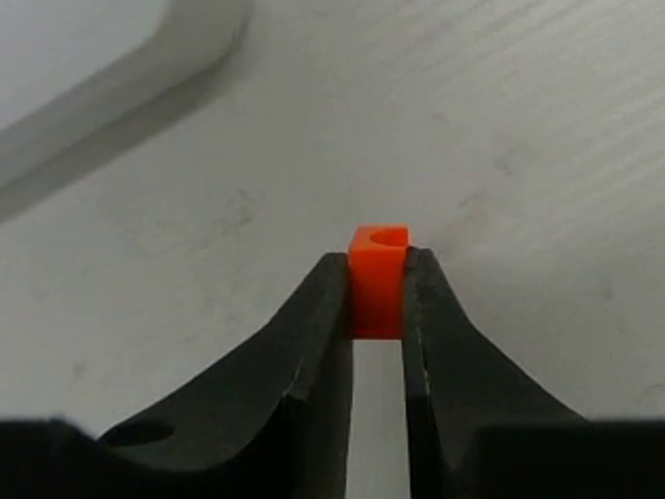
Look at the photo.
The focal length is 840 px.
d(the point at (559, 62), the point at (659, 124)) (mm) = 25
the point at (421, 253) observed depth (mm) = 143
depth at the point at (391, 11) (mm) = 185
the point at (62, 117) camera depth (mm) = 187
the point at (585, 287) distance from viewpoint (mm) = 183
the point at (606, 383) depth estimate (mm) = 185
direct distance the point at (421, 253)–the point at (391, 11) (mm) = 69
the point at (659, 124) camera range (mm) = 172
